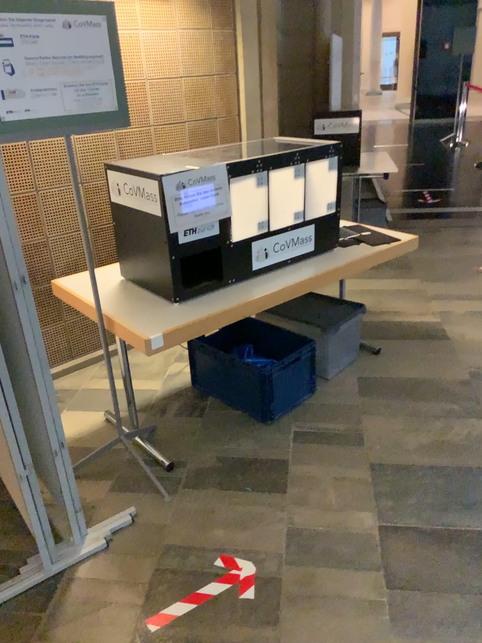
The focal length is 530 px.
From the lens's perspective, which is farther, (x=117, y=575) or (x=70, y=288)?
(x=70, y=288)

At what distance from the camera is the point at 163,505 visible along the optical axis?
2.14 meters

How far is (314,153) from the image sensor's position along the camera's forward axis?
7.96 ft

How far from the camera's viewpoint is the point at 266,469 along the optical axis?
231 centimetres

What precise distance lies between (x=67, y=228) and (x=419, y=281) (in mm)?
2694

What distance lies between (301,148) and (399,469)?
1478 millimetres

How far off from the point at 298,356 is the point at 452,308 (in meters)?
1.55

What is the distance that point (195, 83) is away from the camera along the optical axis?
10.7 feet

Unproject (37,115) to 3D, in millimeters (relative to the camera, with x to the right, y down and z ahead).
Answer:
(-653, -642, 1719)

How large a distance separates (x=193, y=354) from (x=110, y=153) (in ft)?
4.03

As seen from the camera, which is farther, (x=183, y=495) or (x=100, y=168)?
(x=100, y=168)

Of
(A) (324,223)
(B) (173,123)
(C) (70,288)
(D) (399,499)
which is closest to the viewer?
(D) (399,499)

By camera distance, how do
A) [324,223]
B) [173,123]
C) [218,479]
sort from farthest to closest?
[173,123] → [324,223] → [218,479]

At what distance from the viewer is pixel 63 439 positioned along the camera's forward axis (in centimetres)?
199

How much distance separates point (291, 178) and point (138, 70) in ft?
4.00

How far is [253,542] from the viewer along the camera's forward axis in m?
1.94

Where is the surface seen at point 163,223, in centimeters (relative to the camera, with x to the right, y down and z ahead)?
(-29, -35, 203)

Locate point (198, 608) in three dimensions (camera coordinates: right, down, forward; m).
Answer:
(-0.13, 0.94, 1.71)

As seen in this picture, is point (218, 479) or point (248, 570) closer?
point (248, 570)

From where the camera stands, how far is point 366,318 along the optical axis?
3.65 m

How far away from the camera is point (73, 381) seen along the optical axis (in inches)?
123

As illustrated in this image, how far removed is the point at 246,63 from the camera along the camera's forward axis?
3.47 meters

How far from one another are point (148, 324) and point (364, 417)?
1235mm
